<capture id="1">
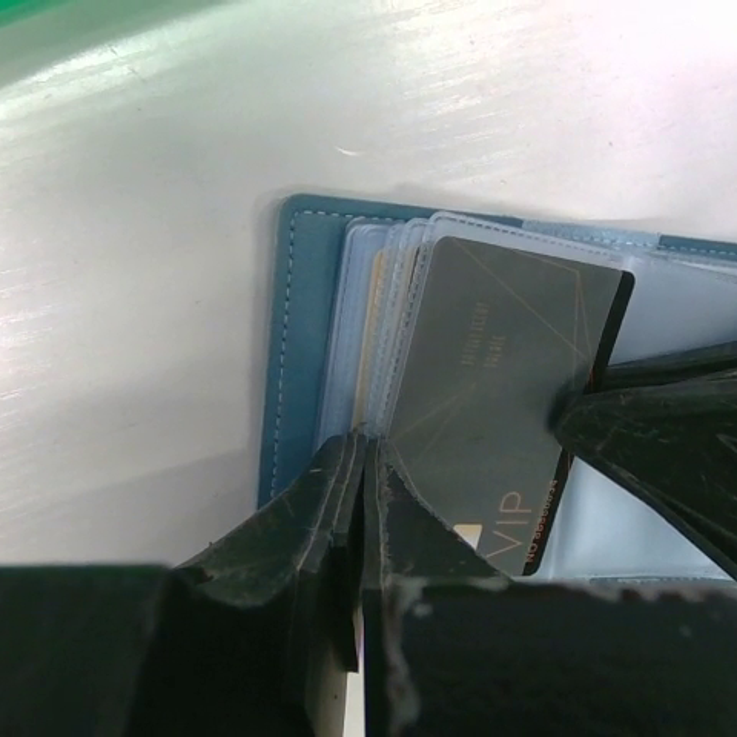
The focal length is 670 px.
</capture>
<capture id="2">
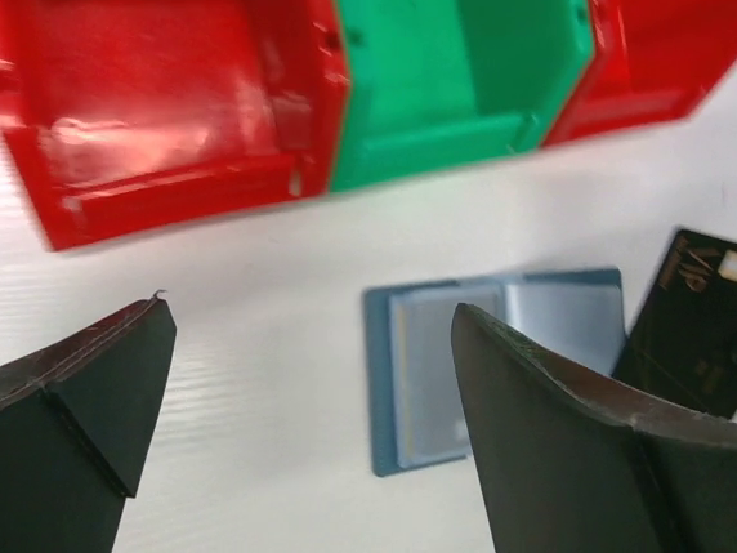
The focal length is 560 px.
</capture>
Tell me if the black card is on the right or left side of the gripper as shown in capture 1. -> right
